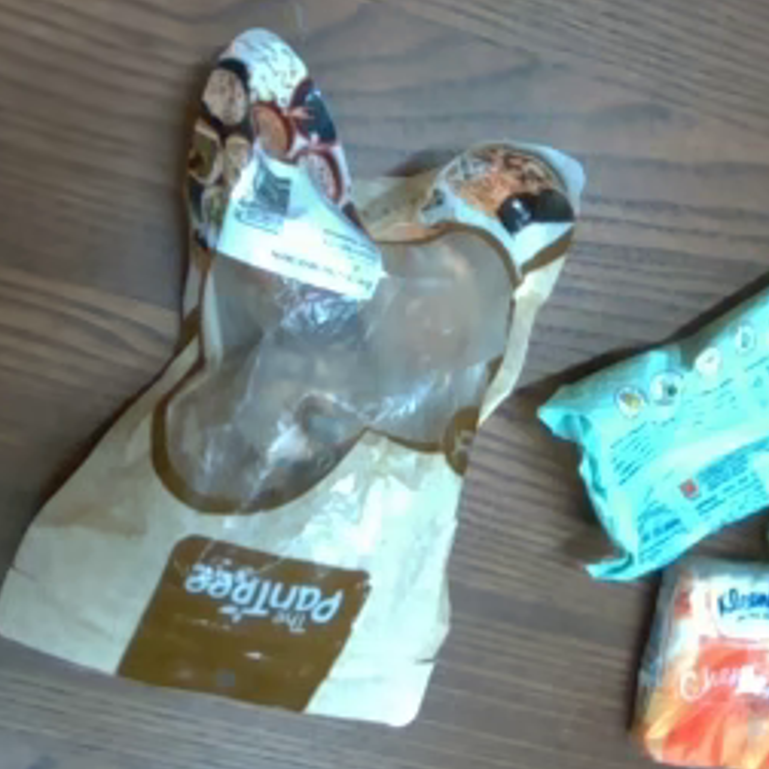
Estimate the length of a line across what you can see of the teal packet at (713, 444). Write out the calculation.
Physical size ≈ 6.9 cm
Edges: (663, 345), (748, 513)
Size in pixels = √((748 − 663)² + (513 − 345)²) = 188 px
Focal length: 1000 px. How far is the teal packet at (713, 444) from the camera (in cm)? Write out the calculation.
Depth = focal length × physical size ÷ size in pixels = 1000 × 6.9 ÷ 188 = 36.7 cm
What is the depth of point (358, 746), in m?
0.37
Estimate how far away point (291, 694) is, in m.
0.34
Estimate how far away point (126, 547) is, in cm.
30.9
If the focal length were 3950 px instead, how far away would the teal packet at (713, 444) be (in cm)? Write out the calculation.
Depth = focal length × physical size ÷ size in pixels = 3950 × 6.9 ÷ 188 = 145.0 cm
